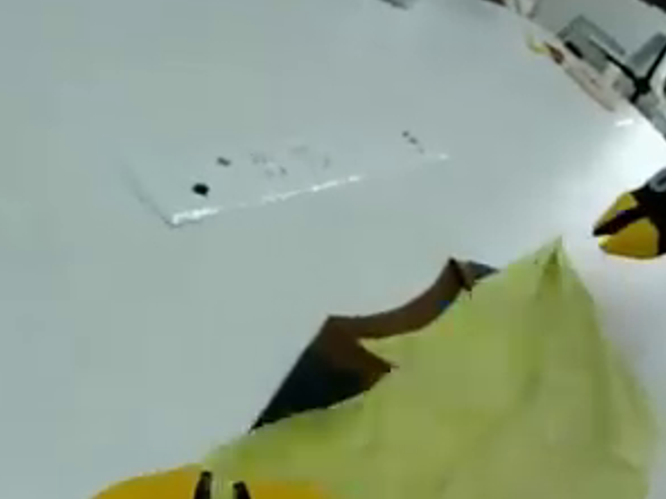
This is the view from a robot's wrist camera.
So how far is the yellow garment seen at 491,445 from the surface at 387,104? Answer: Approximately 33 cm.
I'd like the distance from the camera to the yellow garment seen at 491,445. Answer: Approximately 24 cm.
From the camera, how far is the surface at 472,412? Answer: Approximately 25 cm.
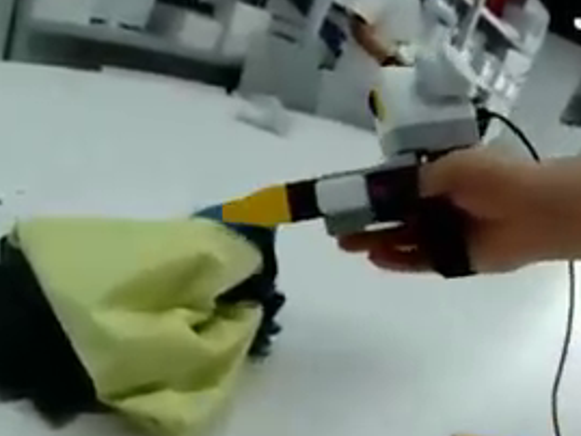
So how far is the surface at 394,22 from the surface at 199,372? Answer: Approximately 146 cm.
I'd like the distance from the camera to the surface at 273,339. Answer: Approximately 38 cm.
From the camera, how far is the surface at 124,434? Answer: Approximately 24 cm.
